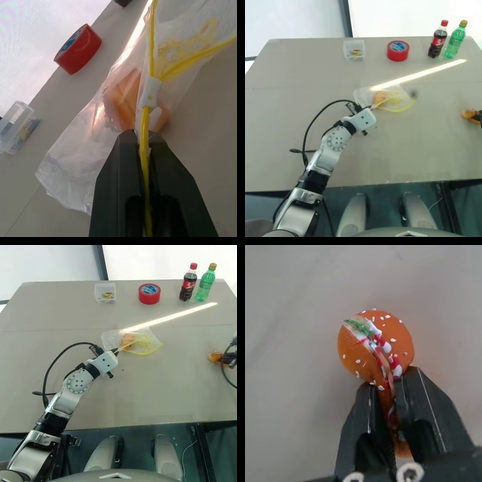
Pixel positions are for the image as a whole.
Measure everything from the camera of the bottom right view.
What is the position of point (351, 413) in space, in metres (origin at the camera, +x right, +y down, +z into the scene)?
(-0.004, 0.019, 0.073)

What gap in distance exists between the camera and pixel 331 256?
11.6cm

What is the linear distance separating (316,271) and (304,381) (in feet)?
0.212

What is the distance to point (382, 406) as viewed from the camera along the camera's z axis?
79mm

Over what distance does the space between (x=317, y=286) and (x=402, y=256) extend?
53 millimetres

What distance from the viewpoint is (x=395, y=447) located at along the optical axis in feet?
0.258

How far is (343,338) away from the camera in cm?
8.7

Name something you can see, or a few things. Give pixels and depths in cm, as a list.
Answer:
- small round orange snack (376, 346): 8.0 cm

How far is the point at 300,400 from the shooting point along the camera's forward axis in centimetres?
10.7

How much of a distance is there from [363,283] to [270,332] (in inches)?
2.37

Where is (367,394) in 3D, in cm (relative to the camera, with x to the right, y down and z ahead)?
(0.2, 1.2, 7.7)

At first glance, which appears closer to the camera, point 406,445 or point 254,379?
point 406,445

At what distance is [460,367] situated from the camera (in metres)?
0.102

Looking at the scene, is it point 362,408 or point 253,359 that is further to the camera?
point 253,359

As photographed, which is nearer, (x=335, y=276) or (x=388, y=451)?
(x=388, y=451)

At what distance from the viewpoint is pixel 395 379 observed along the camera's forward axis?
0.079m

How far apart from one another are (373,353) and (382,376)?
0.010 meters

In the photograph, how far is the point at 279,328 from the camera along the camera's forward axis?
0.114 metres
